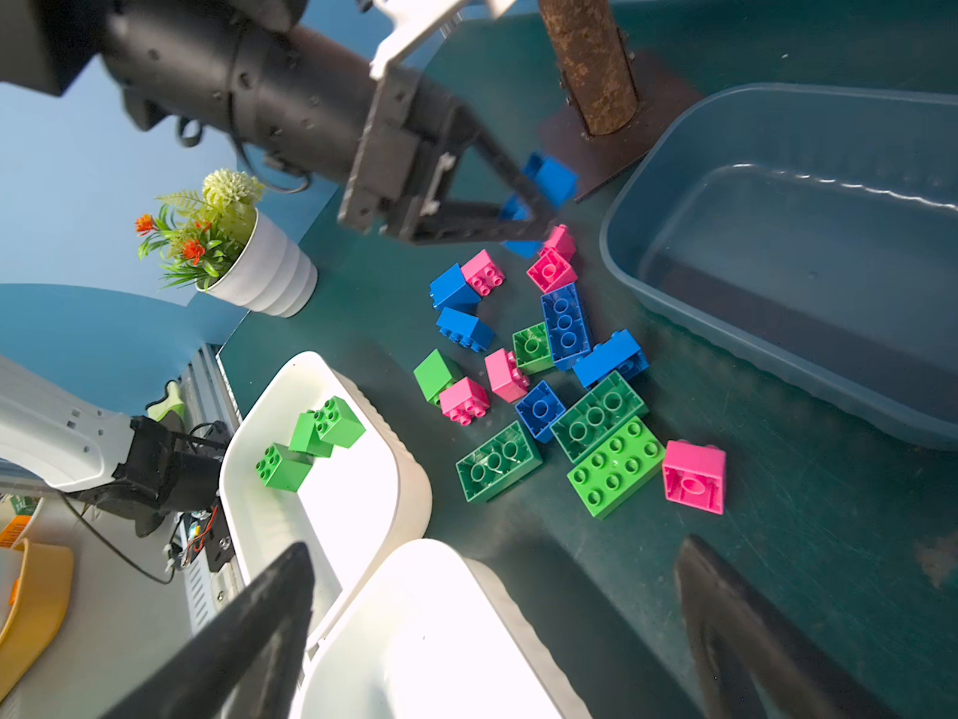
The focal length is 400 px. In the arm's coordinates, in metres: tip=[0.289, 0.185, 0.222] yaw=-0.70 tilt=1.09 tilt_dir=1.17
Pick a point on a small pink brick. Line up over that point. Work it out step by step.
Small pink brick: pixel (696, 465)
Spot straight below the gripper: (646, 576)
Gap right in the image ~ 0.045 m
Gap up in the image ~ 0.051 m
Image right, in the arm's axes = (cos(yaw), sin(yaw)) = (cos(-0.70), sin(-0.70)) = (0.765, -0.644)
Image up, in the arm's axes = (-sin(yaw), cos(yaw)) = (0.644, 0.765)
Move = gap right * image right + gap up * image up = 0.045 * (0.765, -0.644) + 0.051 * (0.644, 0.765) = (0.067, 0.010) m
Target = tip + move = (0.289, 0.185) + (0.067, 0.010) = (0.356, 0.195) m
Distance to move = sqrt(0.067**2 + 0.010**2) = 0.068 m
Lined up to begin with (within 0.02 m)? 0.068 >= 0.02, so no
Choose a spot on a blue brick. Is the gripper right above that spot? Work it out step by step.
Blue brick: pixel (620, 355)
Spot straight below the gripper: (646, 576)
Gap right in the image ~ 0.015 m, after correcting for the viewing angle (in raw pixels, the point is left of the landing spot)
Gap up in the image ~ 0.128 m
Image right, in the arm's axes = (cos(yaw), sin(yaw)) = (cos(-0.70), sin(-0.70)) = (0.765, -0.644)
Image up, in the arm's axes = (-sin(yaw), cos(yaw)) = (0.644, 0.765)
Move = gap right * image right + gap up * image up = 0.015 * (0.765, -0.644) + 0.128 * (0.644, 0.765) = (0.094, 0.088) m
Target = tip + move = (0.289, 0.185) + (0.094, 0.088) = (0.383, 0.273) m
Distance to move = sqrt(0.094**2 + 0.088**2) = 0.129 m
Lined up (within 0.02 m)? 0.129 >= 0.02, so no
